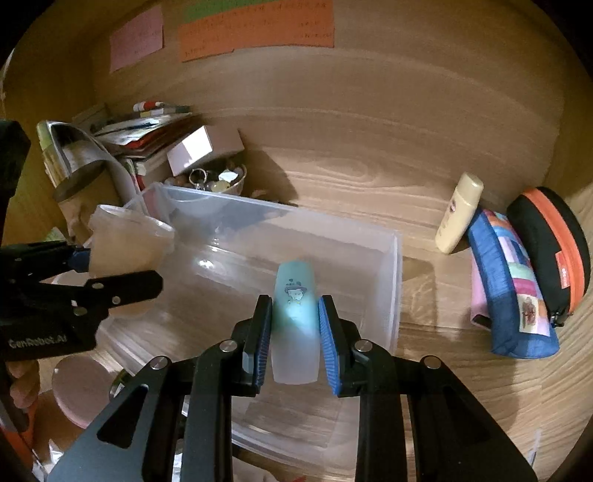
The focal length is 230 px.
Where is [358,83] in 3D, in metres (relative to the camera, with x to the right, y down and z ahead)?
(0.071, -0.176, 0.194)

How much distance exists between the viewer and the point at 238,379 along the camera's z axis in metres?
0.06

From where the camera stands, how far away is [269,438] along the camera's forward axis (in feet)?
0.39

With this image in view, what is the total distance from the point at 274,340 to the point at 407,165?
0.25 meters

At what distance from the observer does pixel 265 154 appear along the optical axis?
28.7cm

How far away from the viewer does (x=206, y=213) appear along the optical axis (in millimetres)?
218

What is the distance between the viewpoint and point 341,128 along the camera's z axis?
0.24 metres

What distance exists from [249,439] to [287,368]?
3.20 inches

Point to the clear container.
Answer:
(393,281)

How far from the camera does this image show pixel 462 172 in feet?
0.71

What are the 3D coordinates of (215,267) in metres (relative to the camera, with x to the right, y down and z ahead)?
(-0.083, 0.023, 0.233)

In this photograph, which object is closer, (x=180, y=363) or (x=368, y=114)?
(x=180, y=363)

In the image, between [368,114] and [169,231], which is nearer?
[169,231]

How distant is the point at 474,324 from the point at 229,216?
0.27m

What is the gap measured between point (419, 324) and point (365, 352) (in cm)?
14.9

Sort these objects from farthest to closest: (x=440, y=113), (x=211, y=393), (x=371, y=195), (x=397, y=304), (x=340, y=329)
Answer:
(x=371, y=195) > (x=440, y=113) > (x=397, y=304) > (x=340, y=329) > (x=211, y=393)

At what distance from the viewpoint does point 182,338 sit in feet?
0.57

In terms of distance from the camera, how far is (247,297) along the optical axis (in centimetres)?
20.8
